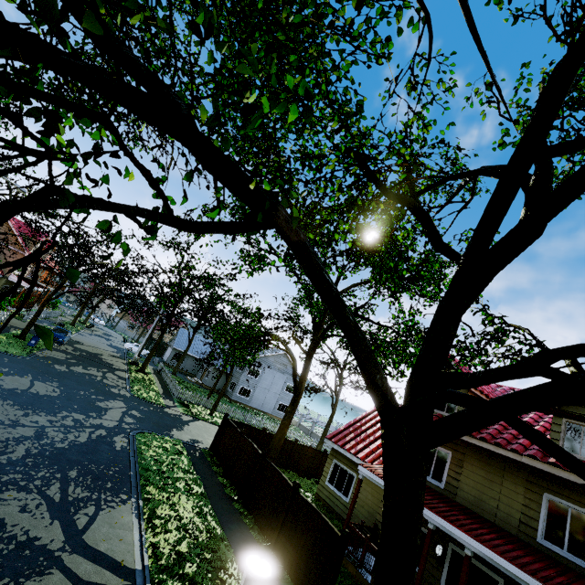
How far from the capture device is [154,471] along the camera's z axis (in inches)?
483

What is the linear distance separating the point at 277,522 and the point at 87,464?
23.8 ft

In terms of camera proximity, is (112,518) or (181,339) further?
(181,339)

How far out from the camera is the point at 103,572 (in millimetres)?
6711

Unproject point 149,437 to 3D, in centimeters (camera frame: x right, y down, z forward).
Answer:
(-765, 774, 1563)

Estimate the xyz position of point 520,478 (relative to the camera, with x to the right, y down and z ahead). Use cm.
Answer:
(770, 628, 988)

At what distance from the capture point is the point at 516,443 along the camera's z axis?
403 inches

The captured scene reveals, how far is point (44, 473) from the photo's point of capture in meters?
9.10

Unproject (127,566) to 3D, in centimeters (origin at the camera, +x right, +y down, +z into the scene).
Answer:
(-406, 673, 719)

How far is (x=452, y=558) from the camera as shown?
10289 mm

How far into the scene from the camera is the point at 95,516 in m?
8.30

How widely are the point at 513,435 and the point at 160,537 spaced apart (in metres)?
12.3

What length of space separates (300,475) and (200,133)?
75.4ft

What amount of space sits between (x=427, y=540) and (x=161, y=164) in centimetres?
1385

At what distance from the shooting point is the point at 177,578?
7457mm

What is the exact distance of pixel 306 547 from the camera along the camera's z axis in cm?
931

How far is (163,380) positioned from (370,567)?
2966cm

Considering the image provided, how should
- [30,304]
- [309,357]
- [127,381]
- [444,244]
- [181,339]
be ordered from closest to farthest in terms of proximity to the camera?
[444,244] < [309,357] < [127,381] < [30,304] < [181,339]

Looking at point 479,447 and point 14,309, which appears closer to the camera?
point 479,447

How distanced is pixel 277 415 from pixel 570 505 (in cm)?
3899

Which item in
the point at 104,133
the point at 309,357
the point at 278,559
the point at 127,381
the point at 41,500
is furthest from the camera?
the point at 127,381

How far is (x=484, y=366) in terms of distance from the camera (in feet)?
26.1

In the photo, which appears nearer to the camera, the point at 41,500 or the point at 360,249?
the point at 41,500
